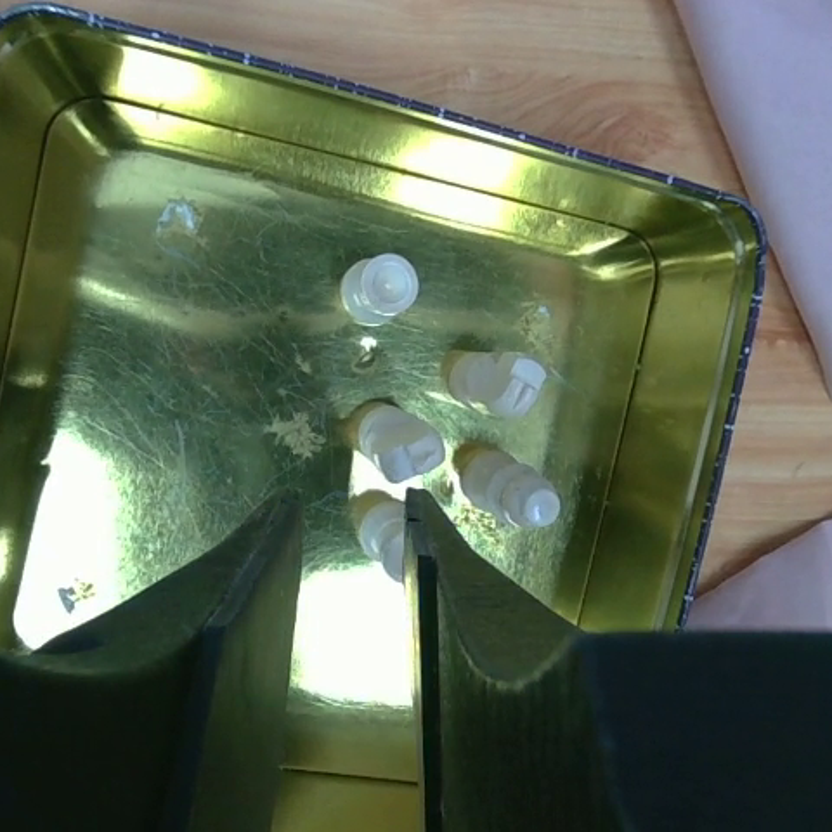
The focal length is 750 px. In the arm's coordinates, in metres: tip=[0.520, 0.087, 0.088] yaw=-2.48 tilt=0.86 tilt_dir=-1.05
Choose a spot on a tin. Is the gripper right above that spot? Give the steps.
Tin: pixel (0, 347)
Where the gripper would land: (329, 478)
Error right in the picture ≈ -0.081 m
Error up in the picture ≈ 0.035 m
Picture right, in the arm's axes = (cos(yaw), sin(yaw)) = (cos(-2.48), sin(-2.48)) = (-0.789, -0.614)
Picture up, in the arm's axes = (-sin(yaw), cos(yaw)) = (0.614, -0.789)
Move = error right × picture right + error up × picture up = -0.081 × (-0.789, -0.614) + 0.035 × (0.614, -0.789) = (0.085, 0.022) m
Goal = tip + move = (0.520, 0.087) + (0.085, 0.022) = (0.605, 0.109) m
Length of the move = √(0.085² + 0.022²) = 0.088 m
Lined up (within 0.02 m)? 0.088 ≥ 0.02, so no
